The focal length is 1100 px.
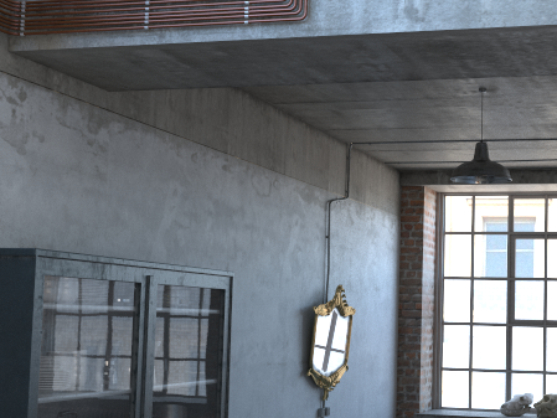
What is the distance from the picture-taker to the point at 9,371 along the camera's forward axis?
546 centimetres

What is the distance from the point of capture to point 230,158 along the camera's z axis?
9.08 meters

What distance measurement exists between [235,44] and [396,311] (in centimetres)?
839

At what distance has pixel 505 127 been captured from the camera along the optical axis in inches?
418

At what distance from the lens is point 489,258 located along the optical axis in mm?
14312

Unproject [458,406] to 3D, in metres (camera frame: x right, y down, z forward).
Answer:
(2.36, 2.59, 14.26)

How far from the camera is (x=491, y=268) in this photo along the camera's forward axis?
46.9 ft

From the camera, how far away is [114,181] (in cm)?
737

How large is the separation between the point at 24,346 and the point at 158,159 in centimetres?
271

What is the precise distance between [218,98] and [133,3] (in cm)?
291

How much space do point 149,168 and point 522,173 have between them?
682 cm

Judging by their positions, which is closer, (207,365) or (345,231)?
(207,365)

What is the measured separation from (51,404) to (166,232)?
255cm

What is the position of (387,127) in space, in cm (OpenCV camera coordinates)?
(109, -81, 1089)

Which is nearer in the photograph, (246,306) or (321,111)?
(246,306)

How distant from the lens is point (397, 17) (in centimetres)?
548

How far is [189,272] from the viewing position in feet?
23.0

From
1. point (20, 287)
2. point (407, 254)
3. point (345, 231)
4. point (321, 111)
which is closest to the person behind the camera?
point (20, 287)

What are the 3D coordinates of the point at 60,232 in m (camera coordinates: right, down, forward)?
(-1.30, 0.14, 6.77)

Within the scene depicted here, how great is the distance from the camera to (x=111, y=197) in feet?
24.0

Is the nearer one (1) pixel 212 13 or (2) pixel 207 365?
(1) pixel 212 13

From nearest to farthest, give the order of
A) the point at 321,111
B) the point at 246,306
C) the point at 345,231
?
the point at 246,306 < the point at 321,111 < the point at 345,231

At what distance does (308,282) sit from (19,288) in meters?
5.53
